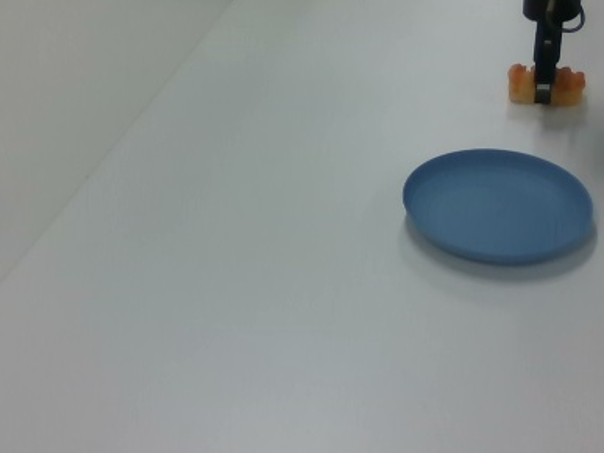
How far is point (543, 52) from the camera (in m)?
1.282
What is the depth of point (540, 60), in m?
1.288
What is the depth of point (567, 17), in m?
1.283
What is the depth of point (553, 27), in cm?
129.0
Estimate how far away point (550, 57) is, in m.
1.284
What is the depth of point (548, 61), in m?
1.286
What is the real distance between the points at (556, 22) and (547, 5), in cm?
2.8
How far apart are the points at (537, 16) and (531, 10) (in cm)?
1.2
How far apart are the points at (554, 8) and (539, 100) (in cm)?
13.4
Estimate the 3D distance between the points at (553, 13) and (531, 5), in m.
0.031
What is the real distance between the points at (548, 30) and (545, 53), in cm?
3.7
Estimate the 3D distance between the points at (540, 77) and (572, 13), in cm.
9.3
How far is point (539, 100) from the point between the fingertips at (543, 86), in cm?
5.4
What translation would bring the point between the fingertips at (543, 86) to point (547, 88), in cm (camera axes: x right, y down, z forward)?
-1.6, 1.0, -5.9
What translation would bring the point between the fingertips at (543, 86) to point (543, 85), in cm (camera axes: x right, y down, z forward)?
-2.1, 0.6, -6.0
